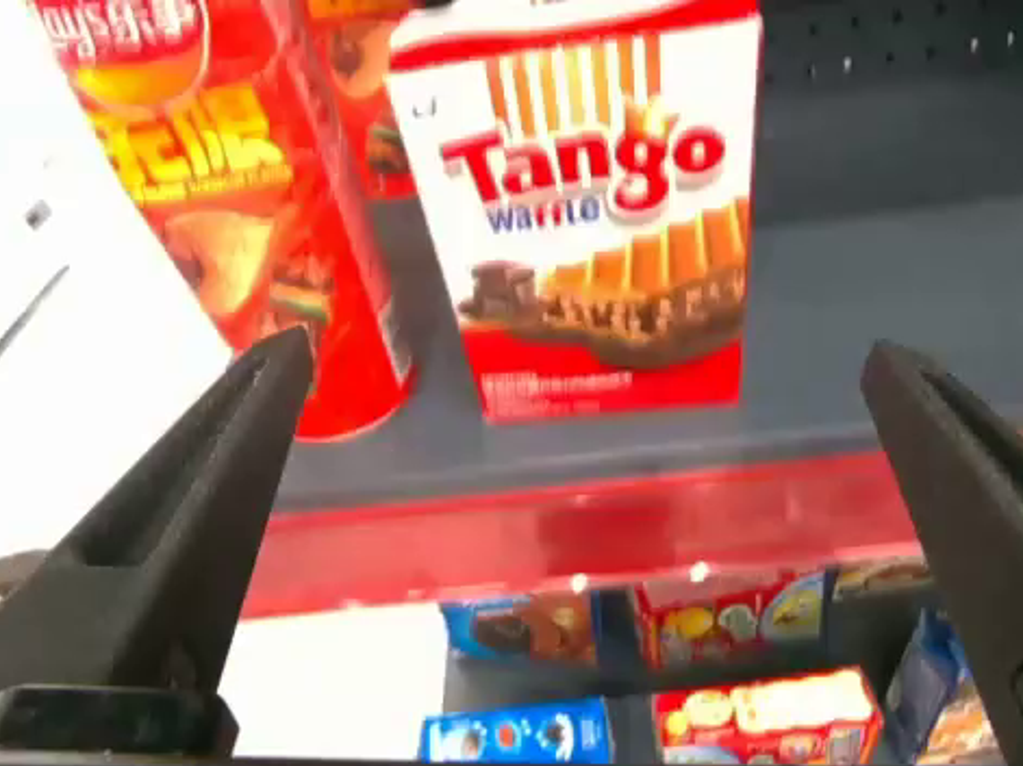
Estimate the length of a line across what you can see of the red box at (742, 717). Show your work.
Actual span ≈ 14.6 cm
Endpoints: (654, 717), (880, 717)
Apparent span = 880 - 654 = 226 px
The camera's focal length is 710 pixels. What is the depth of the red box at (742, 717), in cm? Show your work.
Distance from the camera = focal length * actual span / apparent span = 710 * 14.6 / 226 = 45.9 cm
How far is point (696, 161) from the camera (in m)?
0.20
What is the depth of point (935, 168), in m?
0.36
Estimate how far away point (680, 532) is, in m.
0.24
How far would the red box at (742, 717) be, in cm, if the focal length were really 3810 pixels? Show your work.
Distance from the camera = focal length * actual span / apparent span = 3810 * 14.6 / 226 = 246.1 cm
